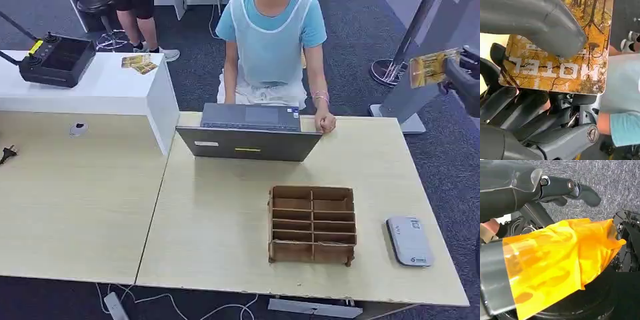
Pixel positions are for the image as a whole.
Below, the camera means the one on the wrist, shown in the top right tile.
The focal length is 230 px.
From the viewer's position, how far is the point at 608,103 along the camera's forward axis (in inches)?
32.37

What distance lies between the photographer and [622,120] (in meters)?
0.750

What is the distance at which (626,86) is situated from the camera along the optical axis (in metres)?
0.789

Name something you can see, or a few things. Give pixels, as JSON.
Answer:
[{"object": "card", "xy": [595, 23]}]

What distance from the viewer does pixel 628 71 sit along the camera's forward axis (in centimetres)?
80.3

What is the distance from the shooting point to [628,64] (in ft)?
2.704
